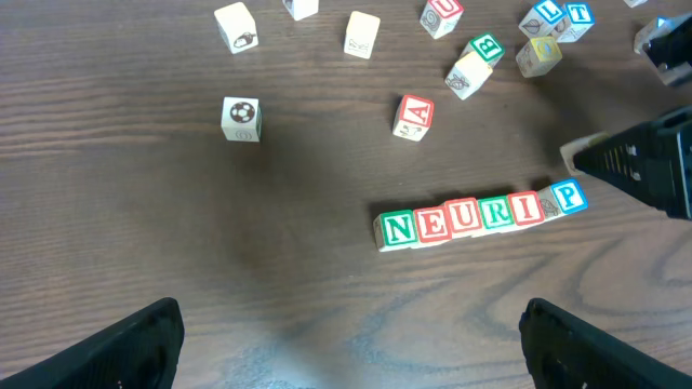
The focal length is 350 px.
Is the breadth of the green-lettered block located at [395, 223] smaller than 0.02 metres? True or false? false
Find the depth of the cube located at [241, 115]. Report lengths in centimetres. 30.8
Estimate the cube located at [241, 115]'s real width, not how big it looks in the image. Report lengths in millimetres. 34
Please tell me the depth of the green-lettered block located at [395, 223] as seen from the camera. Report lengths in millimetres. 298
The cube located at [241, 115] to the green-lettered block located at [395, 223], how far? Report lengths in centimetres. 16.4
